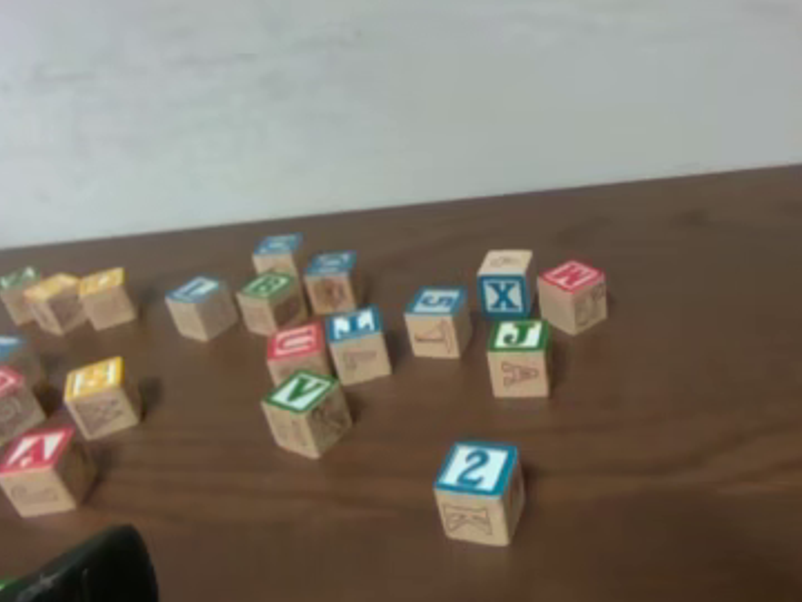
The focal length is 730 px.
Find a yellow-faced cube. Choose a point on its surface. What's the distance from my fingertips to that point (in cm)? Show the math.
Where the fingertips would meet: pixel (495, 574), depth ≈ 9.5 cm
Yellow-faced cube: pixel (99, 393), depth ≈ 39.3 cm
Ahead = object depth − fingertip depth = 39.3 − 9.5 = 29.8 cm
Right of the fingertips ≈ -21.7 cm
Down from the fingertips ≈ 1.2 cm
Total distance = √(ahead² + right² + down²) = √(29.8² + (-21.7)² + 1.2²) = 36.9 cm
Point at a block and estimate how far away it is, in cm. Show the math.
Location: (482, 478)
Edges: (480, 442), (480, 542)
Size in the image = 542 − 442 = 100 px
Real size ≈ 4.2 cm
Distance = focal length × real size / size in the image = 730 × 4.2 / 100 = 30.7 cm
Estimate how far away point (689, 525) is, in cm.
30.2
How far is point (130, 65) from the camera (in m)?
0.579
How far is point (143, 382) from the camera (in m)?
0.448
